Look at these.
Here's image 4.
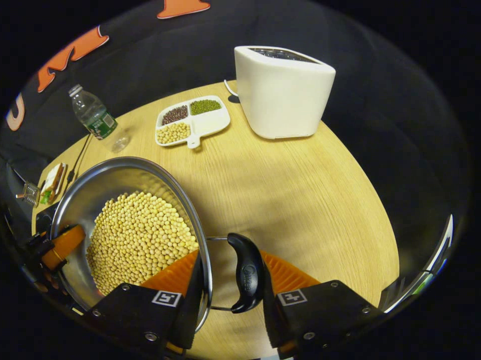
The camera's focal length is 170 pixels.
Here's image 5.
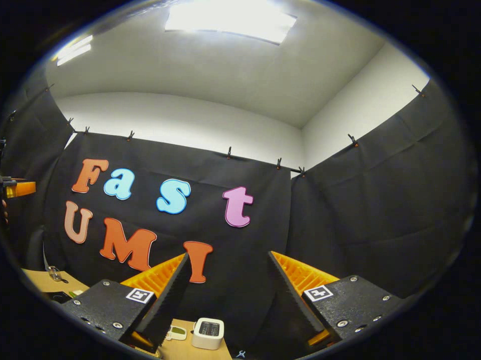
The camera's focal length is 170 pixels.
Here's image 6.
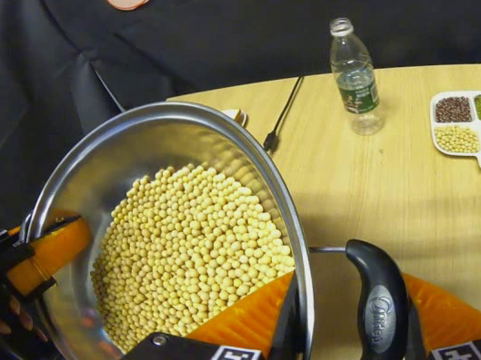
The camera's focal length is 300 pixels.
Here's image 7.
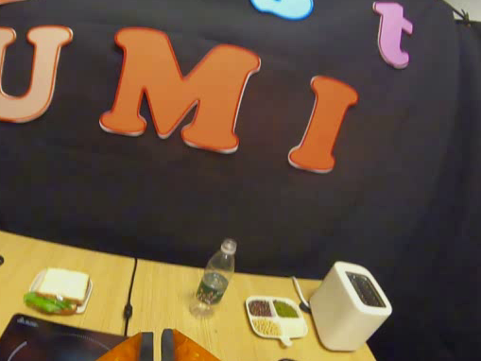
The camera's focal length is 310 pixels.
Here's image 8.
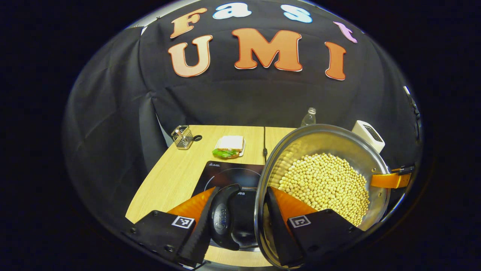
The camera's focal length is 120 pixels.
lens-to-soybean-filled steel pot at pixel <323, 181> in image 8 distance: 16 centimeters
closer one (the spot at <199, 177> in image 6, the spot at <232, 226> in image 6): The spot at <232, 226> in image 6
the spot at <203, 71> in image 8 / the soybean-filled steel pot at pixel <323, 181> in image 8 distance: 75 centimeters
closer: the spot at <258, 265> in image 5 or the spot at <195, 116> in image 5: The spot at <258, 265> in image 5
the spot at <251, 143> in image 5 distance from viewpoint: 177 centimeters
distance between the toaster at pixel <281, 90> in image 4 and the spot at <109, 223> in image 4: 34 centimeters
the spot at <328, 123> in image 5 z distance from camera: 137 centimeters
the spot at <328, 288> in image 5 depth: 6 centimeters
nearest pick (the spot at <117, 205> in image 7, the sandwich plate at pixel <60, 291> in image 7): The sandwich plate at pixel <60, 291> in image 7
